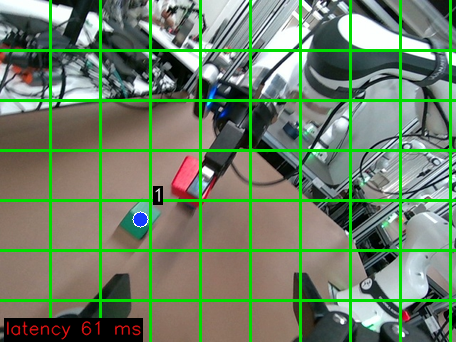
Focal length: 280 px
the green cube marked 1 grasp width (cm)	7.0
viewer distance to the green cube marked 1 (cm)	52.2
